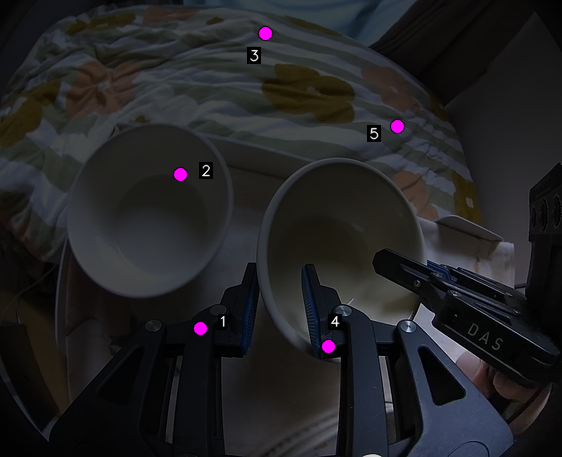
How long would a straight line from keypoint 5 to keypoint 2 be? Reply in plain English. 68.2 cm
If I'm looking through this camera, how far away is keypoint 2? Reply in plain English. Its depth is about 14.2 cm.
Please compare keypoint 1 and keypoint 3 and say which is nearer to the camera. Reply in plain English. Looks like keypoint 1.
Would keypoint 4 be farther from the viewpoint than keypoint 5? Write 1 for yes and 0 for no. 0
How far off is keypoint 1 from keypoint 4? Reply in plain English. The distance is about 4.5 cm.
